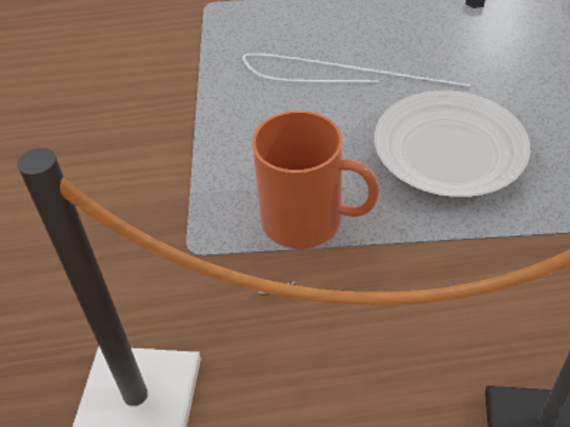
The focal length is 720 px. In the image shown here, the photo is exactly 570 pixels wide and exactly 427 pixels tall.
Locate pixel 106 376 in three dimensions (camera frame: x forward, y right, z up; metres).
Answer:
(0.606, -0.148, -0.134)

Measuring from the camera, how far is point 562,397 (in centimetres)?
51.4

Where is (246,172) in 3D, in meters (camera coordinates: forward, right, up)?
(0.771, -0.041, 0.045)

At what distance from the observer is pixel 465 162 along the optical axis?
29.92 inches

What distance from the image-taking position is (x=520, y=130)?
2.499 ft

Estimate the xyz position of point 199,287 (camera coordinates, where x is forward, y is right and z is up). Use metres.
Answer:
(0.678, -0.080, -0.069)

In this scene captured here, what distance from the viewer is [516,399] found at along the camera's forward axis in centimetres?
57.3

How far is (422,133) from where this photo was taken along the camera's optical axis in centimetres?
79.2

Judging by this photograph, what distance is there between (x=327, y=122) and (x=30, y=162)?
329 mm

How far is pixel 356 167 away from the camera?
2.105 ft

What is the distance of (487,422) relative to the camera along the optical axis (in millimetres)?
574

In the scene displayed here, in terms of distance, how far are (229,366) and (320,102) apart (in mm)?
353

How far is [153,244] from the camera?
0.43m

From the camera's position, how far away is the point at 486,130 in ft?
2.58

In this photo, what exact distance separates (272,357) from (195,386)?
0.07 metres
